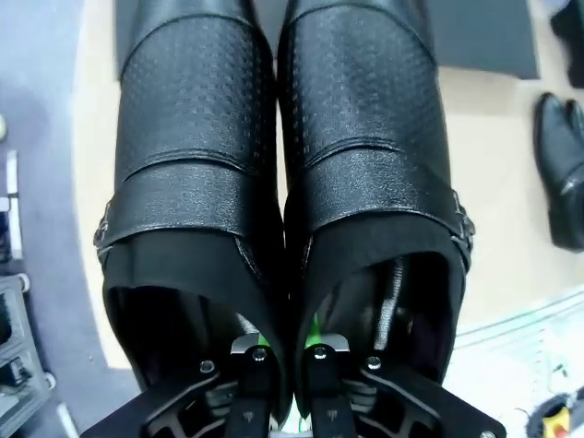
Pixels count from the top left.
range the surface at (119, 214) to the shoes at pixel (366, 163) (centimeters): 8
the surface at (203, 195) / the surface at (17, 278) distance (centimeters): 155
the surface at (203, 195) z-depth (centimeters): 10
